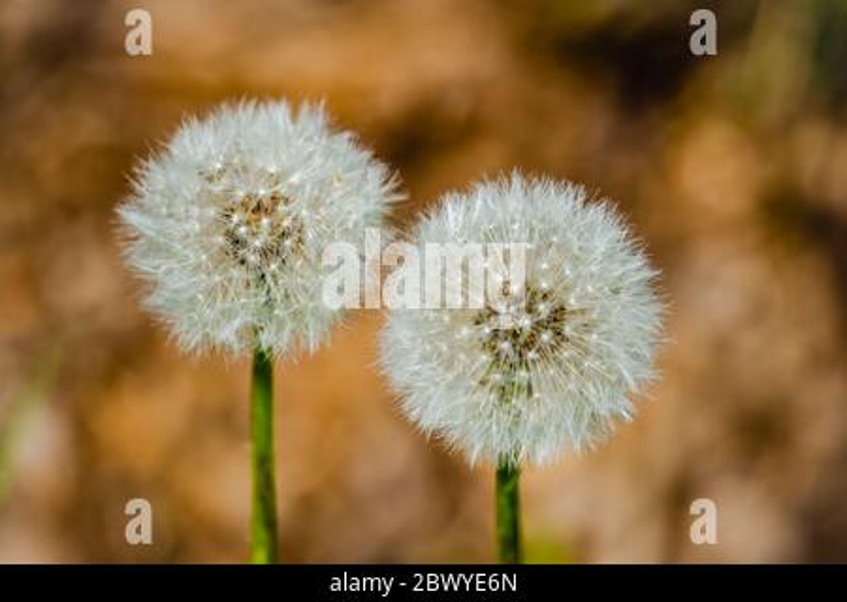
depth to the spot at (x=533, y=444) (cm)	30.5
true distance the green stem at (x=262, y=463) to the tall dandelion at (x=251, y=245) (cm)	3.5
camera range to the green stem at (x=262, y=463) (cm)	32.4
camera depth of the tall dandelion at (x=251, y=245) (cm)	31.5
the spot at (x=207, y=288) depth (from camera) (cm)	31.8
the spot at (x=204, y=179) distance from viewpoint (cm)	32.0
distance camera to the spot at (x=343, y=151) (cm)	32.3
